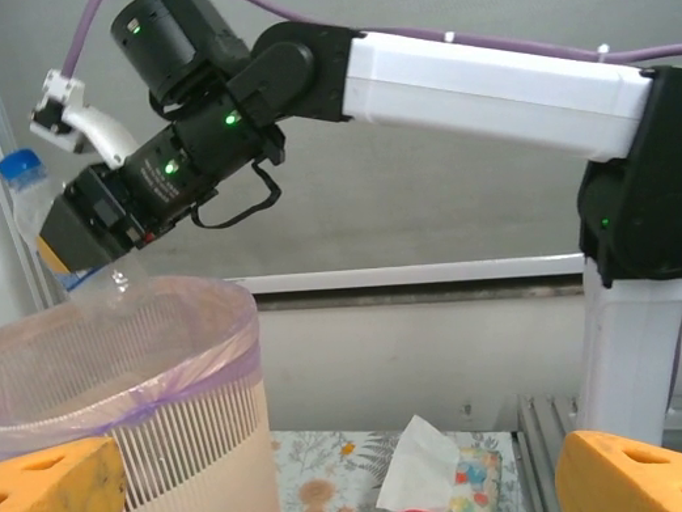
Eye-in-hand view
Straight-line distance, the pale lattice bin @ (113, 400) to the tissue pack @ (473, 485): 39 centimeters.
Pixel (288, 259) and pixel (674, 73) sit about 60 centimeters from each other.
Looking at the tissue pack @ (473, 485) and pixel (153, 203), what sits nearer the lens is pixel (153, 203).
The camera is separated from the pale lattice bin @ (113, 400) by 36 centimeters.
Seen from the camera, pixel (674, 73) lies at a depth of 29 centimeters.
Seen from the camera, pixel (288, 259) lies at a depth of 81 centimeters.
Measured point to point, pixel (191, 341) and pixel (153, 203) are 27 centimeters apart.
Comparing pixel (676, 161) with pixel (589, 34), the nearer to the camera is pixel (676, 161).
